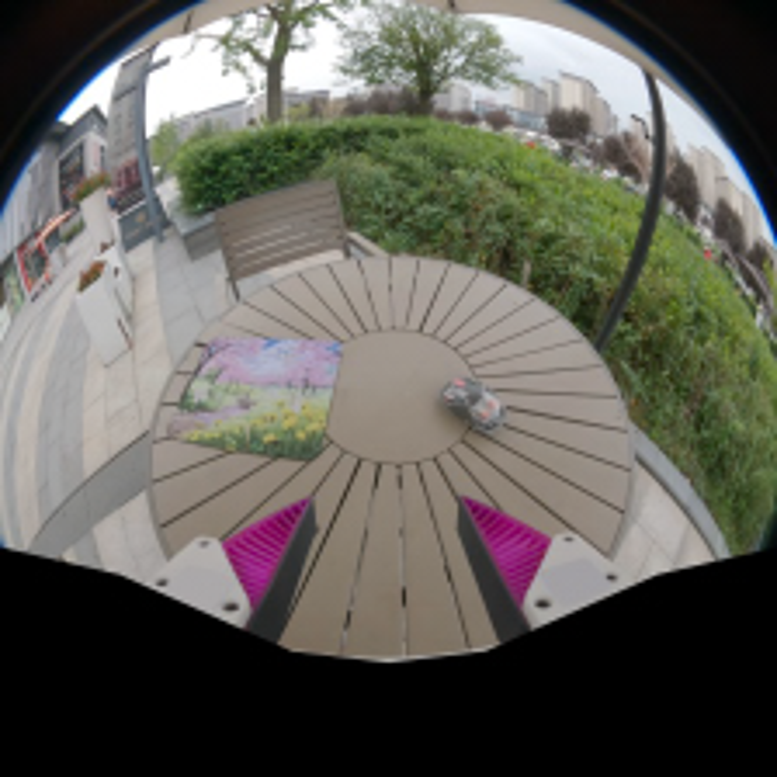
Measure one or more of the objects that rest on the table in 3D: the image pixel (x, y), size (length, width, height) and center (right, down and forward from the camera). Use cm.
1. small grey toy car: [463, 397]; [9.9, 5.3, 2.9]; [11.9, 2.3, 41.8] cm

